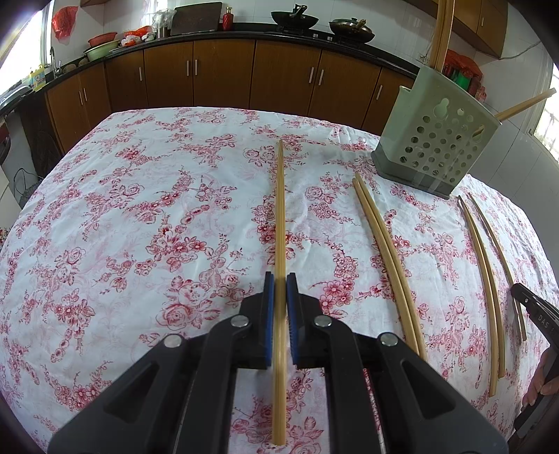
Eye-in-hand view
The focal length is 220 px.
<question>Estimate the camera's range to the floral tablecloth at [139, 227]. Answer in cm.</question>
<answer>12.8 cm.</answer>
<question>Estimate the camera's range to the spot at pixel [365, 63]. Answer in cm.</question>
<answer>85.1 cm.</answer>
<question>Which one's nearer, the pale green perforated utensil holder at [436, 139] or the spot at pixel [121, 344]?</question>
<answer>The spot at pixel [121, 344].</answer>
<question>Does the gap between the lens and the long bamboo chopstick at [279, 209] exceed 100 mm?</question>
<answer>Yes.</answer>
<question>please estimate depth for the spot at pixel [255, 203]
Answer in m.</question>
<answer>0.158 m.</answer>
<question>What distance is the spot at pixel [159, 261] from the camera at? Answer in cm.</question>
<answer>11.6 cm.</answer>
